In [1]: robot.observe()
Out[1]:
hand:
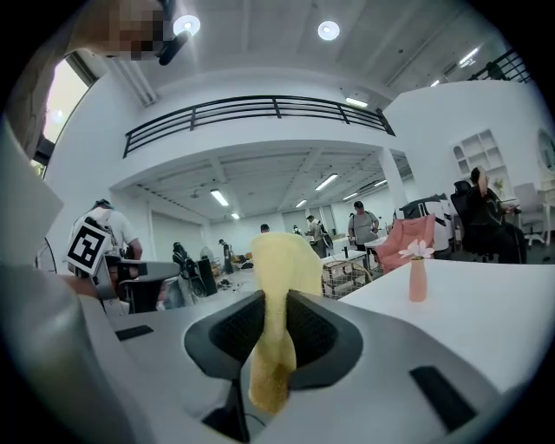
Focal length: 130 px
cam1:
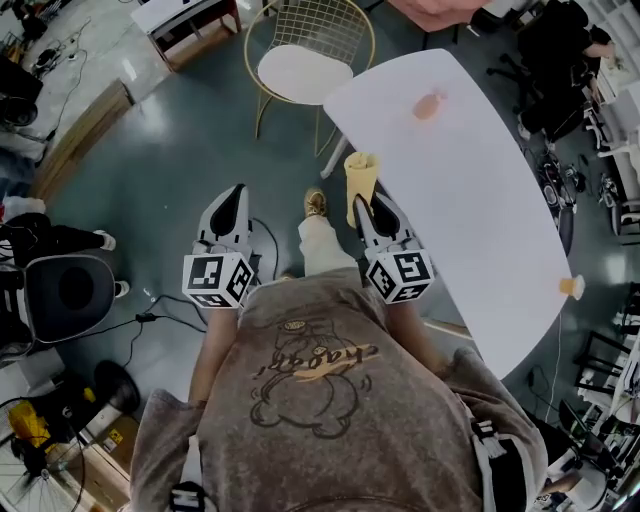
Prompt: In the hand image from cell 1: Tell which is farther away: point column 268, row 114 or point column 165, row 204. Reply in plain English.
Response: My answer is point column 165, row 204.

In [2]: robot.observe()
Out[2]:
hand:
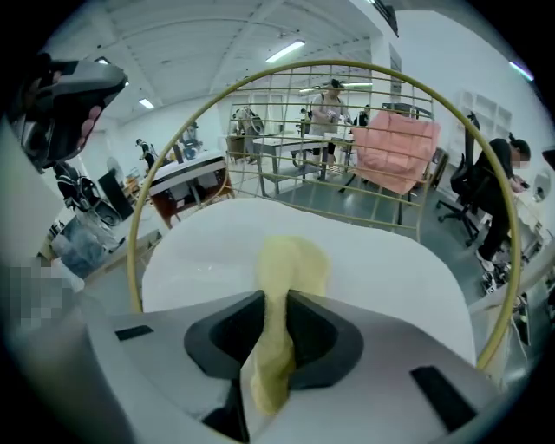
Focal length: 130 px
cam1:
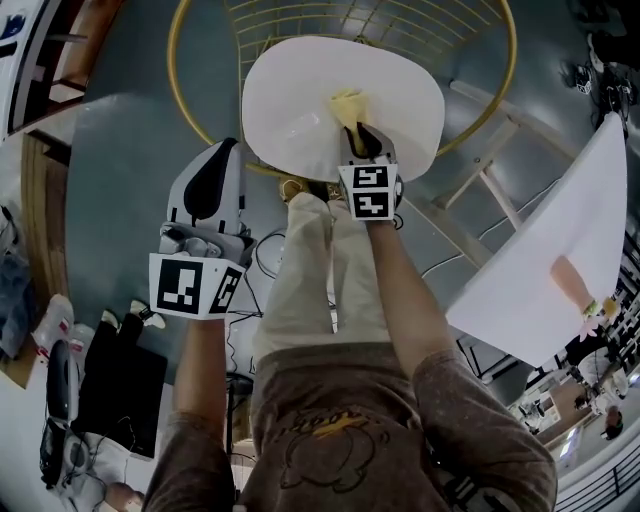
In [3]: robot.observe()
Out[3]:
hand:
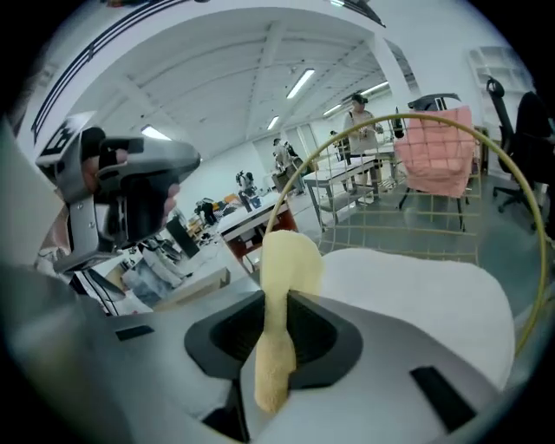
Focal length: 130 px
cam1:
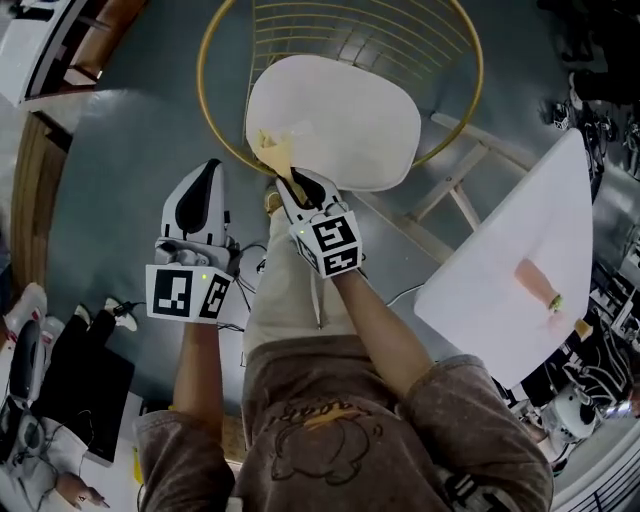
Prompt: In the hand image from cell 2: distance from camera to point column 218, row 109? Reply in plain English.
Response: It's 397cm away.

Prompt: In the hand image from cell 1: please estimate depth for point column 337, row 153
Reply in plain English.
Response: It's roughly 281cm from the lens.

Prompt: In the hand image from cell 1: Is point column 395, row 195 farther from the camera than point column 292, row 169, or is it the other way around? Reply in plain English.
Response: Point column 292, row 169 is further.

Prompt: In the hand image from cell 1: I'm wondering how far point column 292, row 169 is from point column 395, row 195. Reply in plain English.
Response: Looks like 249cm.

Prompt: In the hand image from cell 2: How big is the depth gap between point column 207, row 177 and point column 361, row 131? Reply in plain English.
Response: by 32cm

